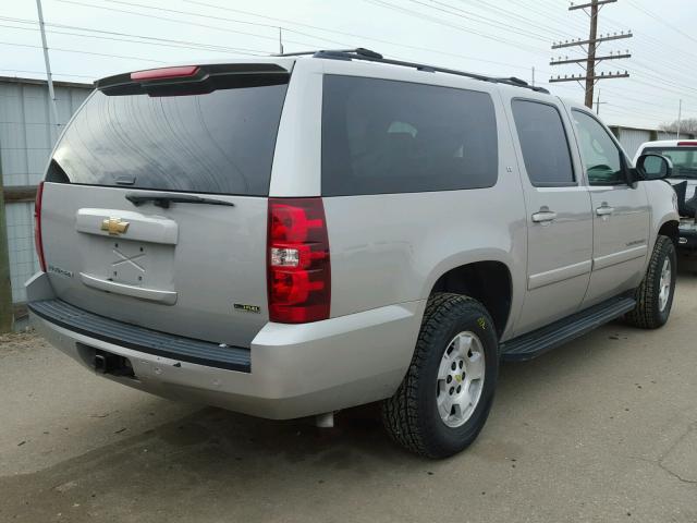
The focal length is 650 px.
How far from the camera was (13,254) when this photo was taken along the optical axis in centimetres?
583

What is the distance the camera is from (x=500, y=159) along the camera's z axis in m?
3.69

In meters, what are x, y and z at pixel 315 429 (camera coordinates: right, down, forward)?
(-0.19, 0.97, 3.76)

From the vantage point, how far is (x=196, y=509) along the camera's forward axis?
9.62 feet

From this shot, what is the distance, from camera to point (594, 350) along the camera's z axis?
538 cm

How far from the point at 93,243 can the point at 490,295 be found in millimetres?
2189

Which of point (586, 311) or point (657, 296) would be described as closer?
point (586, 311)

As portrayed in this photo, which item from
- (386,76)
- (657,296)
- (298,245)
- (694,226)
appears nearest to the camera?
(298,245)

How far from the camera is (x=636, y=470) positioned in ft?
10.8

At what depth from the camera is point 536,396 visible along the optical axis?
14.2 feet

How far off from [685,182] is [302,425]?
6.08 metres

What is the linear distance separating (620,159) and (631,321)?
5.52ft

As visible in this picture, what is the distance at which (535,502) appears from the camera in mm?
2977

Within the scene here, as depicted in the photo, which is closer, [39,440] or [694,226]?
[39,440]

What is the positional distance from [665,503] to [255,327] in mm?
2024

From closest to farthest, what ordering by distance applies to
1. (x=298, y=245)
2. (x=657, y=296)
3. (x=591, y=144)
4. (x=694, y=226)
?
1. (x=298, y=245)
2. (x=591, y=144)
3. (x=657, y=296)
4. (x=694, y=226)

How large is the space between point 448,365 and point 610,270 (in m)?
2.15

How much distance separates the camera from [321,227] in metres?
2.59

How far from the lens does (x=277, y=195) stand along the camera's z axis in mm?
2547

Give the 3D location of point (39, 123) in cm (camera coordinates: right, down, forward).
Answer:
(-282, -126, 596)

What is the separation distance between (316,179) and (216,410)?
2.04 m

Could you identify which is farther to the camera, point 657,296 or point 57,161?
point 657,296

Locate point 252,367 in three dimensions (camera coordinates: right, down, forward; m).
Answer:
(-0.38, 0.42, 2.56)
